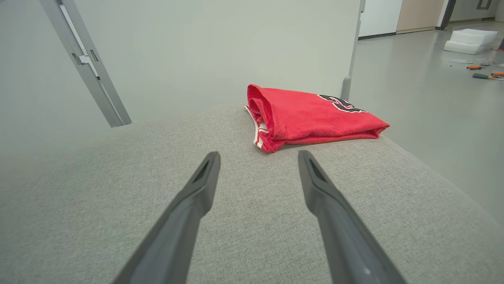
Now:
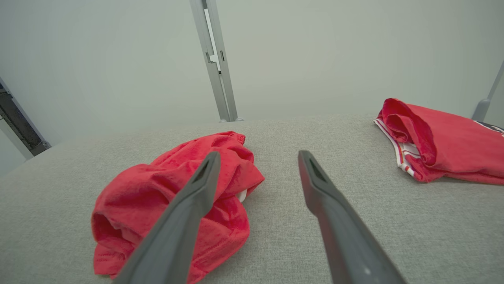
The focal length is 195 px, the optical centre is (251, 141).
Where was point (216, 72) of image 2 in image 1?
[91, 75]
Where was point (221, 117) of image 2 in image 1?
[110, 123]
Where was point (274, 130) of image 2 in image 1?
[152, 130]
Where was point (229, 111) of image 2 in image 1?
[120, 117]
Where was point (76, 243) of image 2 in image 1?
out of view
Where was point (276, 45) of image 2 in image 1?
[156, 41]
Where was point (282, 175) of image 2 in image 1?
[148, 174]
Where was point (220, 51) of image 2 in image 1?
[90, 50]
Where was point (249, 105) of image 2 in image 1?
[142, 107]
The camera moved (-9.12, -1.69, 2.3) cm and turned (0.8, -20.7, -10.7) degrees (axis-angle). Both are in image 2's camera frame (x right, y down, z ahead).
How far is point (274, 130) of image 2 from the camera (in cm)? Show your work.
Same point in image 1: (152, 130)
Lens distortion: small
With the camera's turn undone = (152, 130) rotated by (-0.8, 20.7, 10.7) degrees = (232, 124)
Shift in x = 232 - 274 = -42 px
Pixels from centre = 232 - 251 = -19 px
Depth = (focal length × move right - pixels from centre × move ahead) / shift = (195 × (-9.12) - (-19) × 2.3) / (-42) = (-1778.4 - (-43.7)) / (-42) = -1734.7 / (-42) = 41.3 cm
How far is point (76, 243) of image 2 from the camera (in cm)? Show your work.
Same point in image 1: out of view, so can't triangulate
Depth by eye ≈ 23.2 cm
